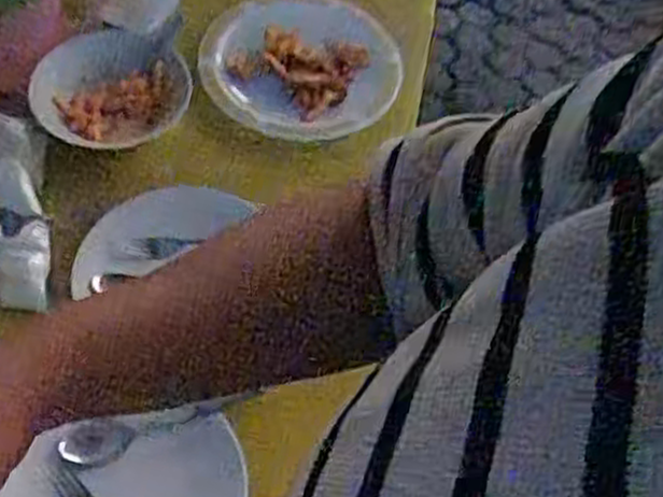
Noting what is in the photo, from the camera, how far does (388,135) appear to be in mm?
894

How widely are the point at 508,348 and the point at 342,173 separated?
0.638 metres

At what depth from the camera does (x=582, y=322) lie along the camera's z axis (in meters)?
0.255

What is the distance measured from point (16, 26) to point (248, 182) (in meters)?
0.285

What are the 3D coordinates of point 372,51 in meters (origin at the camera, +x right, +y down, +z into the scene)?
(0.039, -0.202, 0.917)

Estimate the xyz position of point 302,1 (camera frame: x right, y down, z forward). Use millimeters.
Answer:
(-35, -269, 968)

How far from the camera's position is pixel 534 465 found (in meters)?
0.245

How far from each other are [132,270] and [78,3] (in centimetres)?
34.4

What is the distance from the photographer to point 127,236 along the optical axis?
781mm

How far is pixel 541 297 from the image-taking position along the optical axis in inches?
10.66

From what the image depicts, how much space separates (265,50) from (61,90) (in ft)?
0.694

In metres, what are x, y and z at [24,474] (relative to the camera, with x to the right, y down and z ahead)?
(-0.239, 0.176, 0.637)

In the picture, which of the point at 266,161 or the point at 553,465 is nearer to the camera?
the point at 553,465

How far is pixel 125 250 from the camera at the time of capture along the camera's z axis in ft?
2.553

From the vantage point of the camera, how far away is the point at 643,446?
0.753ft

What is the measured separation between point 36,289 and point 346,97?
380 millimetres

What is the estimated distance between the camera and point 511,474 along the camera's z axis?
24.8cm

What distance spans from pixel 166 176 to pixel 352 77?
8.77 inches

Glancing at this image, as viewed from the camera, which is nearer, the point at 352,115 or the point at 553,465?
the point at 553,465

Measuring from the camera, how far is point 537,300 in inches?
10.71
